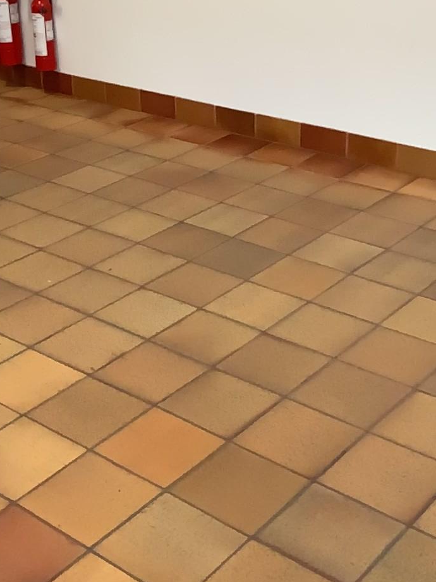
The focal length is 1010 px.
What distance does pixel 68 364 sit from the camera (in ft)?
9.57

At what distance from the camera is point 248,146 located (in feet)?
15.1

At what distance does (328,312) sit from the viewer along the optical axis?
3.20 meters

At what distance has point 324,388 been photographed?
2.81 meters

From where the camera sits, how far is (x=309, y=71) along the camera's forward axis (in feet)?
14.6

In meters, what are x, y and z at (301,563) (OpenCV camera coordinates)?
(0.17, 0.56, 2.20)

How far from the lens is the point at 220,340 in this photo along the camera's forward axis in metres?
3.04

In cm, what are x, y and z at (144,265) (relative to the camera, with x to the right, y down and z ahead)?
(-25, -9, 350)

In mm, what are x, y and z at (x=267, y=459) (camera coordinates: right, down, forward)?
(119, 405, 2530)

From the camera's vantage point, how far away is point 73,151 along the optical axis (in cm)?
456

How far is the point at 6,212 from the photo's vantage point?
3.91 m

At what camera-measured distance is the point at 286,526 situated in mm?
2313
